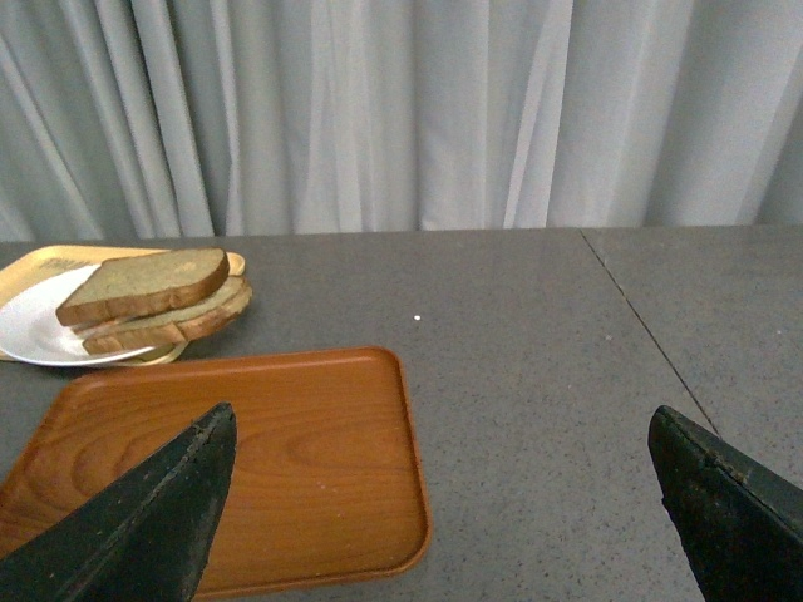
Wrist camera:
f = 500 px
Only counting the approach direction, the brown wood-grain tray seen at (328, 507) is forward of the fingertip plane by 6.1 in.
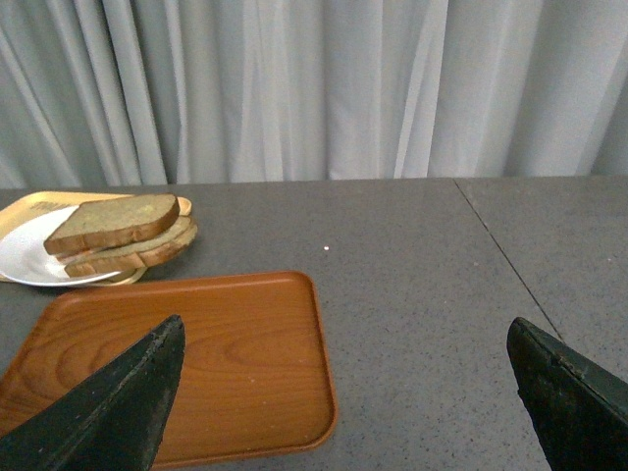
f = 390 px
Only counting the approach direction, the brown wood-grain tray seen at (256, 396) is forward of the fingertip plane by 6.1 in.
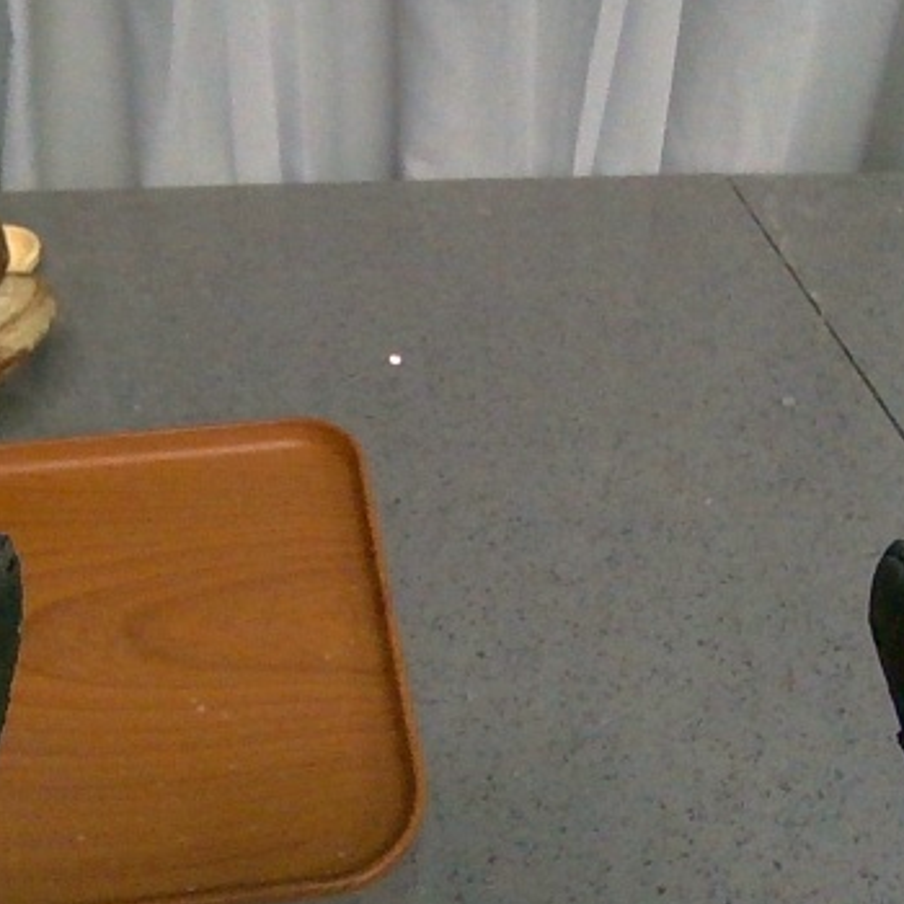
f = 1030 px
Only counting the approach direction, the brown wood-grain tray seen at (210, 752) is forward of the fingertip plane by 6.1 in.
